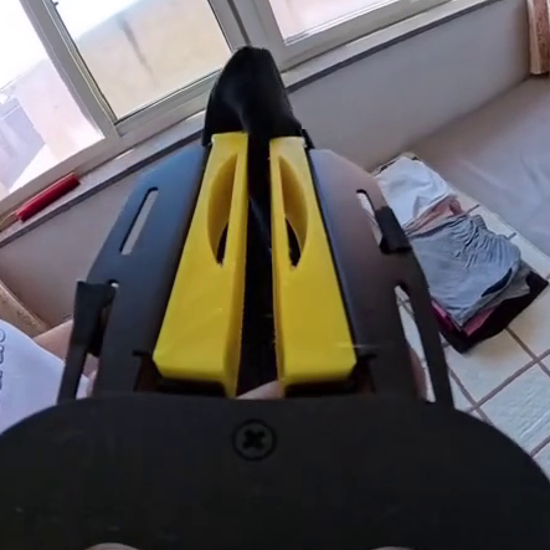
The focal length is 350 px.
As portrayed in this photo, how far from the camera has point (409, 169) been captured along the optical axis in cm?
119.3

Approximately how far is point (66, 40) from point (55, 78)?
0.556ft

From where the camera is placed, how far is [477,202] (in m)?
1.160

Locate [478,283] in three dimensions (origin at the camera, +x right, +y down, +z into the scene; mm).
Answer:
(532, 49, 841)

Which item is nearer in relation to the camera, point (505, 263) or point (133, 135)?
point (505, 263)

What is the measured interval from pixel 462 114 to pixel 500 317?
3.879ft

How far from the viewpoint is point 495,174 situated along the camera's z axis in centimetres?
120.8

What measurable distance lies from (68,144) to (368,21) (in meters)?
1.497

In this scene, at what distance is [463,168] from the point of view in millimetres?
1298

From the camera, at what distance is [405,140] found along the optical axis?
149.6 cm

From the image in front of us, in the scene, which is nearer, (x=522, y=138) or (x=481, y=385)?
(x=481, y=385)

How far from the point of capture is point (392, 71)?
4.163ft

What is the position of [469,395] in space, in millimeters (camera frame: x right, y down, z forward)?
(477, 325, 793)

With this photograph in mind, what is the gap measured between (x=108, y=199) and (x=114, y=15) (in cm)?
76.3

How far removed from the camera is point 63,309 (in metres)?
1.497

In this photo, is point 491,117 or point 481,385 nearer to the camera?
point 481,385

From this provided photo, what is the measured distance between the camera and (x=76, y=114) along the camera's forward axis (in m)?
1.211

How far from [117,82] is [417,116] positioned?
138.9 cm

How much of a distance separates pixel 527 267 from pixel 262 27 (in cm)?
134.0

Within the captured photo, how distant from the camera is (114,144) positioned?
4.313ft

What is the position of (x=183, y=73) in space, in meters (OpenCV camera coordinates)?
(-0.401, -0.842, 1.277)
